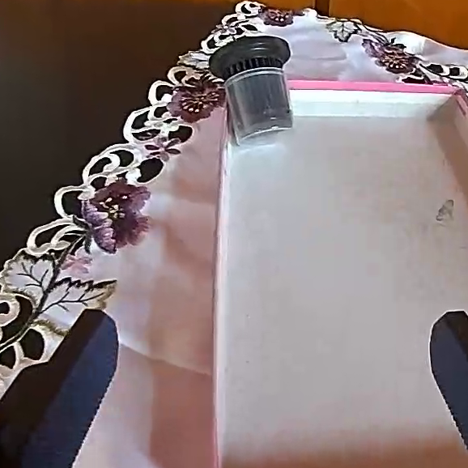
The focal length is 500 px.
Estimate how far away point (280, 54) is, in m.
0.340
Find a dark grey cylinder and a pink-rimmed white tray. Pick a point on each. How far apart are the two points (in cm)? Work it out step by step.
Dark grey cylinder: at (256, 89), depth ~ 32.9 cm
Pink-rimmed white tray: at (385, 277), depth ~ 27.3 cm
Gap in the image plane ~ 13.7 cm
Depth gap = 32.9 - 27.3 = 5.6 cm
Total distance = sqrt(gap in the image plane**2 + depth gap**2) = sqrt(13.7**2 + 5.6**2) = 14.8 cm
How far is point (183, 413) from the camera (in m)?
0.212
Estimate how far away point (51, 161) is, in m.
0.348
